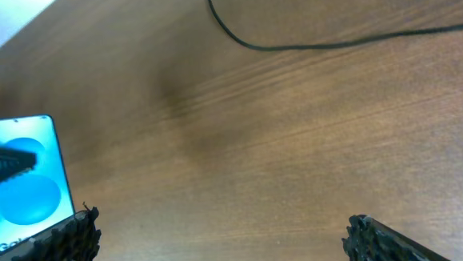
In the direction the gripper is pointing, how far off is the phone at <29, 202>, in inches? 5.7 in or so.
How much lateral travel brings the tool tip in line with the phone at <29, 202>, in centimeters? Maybe 20.7 cm left.
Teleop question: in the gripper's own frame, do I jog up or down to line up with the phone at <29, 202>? You'd move down.
